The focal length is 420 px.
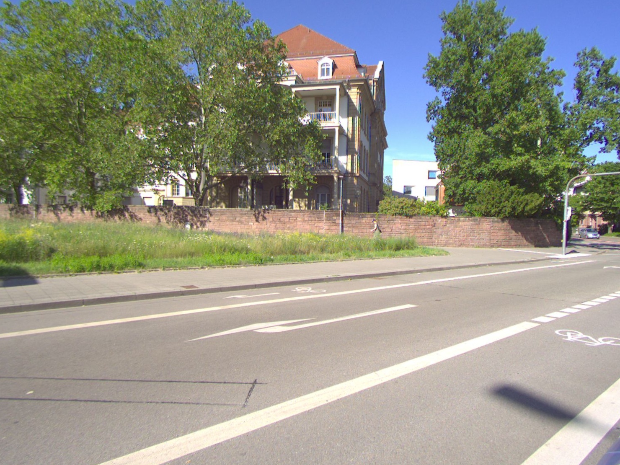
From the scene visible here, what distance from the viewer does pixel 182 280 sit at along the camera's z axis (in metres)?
10.3

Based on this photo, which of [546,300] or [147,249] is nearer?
[546,300]

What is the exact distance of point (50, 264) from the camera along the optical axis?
10787 millimetres

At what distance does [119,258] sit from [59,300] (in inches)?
152

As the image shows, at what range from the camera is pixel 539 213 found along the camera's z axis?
120 ft

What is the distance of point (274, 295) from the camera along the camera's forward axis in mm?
9435

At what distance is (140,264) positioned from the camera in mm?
11710

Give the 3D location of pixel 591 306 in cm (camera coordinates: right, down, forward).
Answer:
(575, 145, 867)

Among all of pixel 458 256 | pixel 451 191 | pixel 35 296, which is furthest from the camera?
pixel 451 191

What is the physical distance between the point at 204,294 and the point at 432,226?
24.2 meters

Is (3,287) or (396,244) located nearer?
(3,287)

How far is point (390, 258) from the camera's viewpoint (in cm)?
1795

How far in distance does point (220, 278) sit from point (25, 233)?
5915mm

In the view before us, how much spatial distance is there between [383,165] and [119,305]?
61.3 metres

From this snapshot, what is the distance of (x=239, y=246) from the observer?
15.7 meters

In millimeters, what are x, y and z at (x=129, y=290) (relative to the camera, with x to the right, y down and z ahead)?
(-3840, 1193, 8759)

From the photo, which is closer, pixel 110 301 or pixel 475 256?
pixel 110 301

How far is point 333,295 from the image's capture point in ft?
31.3

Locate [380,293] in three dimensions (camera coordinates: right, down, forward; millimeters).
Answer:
(1687, 1403, 10039)

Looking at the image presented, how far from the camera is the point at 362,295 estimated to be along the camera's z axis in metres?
9.57

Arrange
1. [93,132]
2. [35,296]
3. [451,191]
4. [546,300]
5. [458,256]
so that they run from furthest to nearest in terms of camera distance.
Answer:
[451,191] → [93,132] → [458,256] → [546,300] → [35,296]

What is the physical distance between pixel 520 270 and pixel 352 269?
281 inches

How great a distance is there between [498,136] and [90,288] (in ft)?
106
